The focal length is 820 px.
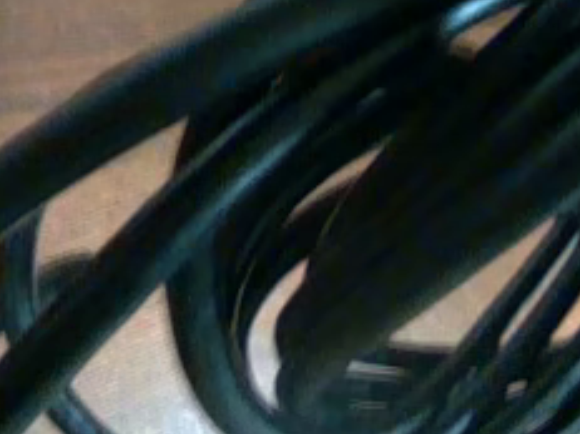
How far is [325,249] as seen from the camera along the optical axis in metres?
0.091

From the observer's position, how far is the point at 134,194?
33.4cm

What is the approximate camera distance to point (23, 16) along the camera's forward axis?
0.324m

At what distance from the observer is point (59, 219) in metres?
0.311

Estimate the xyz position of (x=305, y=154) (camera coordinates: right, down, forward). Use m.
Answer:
(0.002, -0.006, 0.083)

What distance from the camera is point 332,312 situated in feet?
0.291

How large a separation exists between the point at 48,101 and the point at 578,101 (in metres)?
0.276

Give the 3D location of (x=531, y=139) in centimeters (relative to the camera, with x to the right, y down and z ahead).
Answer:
(2.2, -0.7, 7.5)

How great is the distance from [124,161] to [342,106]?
0.868ft

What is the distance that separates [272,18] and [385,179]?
0.78 inches

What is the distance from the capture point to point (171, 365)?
322 millimetres

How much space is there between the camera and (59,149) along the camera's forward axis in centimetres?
7.8

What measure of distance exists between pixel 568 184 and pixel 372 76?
0.83 inches

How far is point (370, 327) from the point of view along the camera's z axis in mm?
87

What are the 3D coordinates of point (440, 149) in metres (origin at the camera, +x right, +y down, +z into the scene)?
(0.015, -0.006, 0.079)

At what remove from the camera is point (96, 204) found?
32.2 centimetres

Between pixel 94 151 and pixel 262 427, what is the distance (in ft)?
0.145
